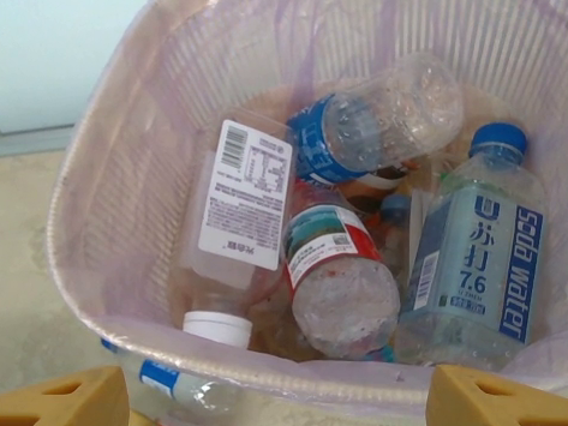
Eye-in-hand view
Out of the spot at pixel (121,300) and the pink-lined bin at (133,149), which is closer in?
the spot at pixel (121,300)
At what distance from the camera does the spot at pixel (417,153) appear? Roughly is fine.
about 306 mm
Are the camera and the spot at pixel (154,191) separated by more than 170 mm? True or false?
true
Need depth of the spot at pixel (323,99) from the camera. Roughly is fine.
about 342 mm
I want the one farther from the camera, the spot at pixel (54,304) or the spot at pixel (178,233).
the spot at pixel (54,304)
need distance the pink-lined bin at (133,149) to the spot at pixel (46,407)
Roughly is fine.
about 208 mm
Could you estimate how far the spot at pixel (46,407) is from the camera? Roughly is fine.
about 72 mm
